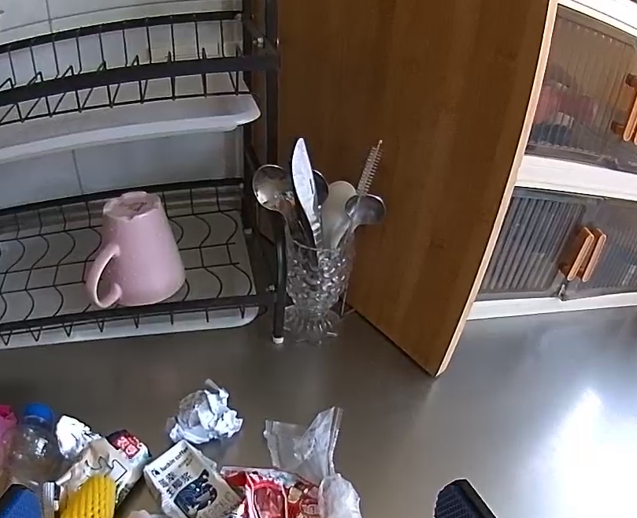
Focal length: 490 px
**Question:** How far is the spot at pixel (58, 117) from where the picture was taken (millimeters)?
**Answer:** about 360mm

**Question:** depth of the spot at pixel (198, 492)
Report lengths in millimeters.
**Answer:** about 349mm

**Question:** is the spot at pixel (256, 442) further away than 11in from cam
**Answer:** yes

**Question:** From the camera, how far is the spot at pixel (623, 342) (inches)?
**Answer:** about 23.8in

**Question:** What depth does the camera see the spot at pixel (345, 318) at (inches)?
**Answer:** about 22.5in

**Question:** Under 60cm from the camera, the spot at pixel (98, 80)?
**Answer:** yes

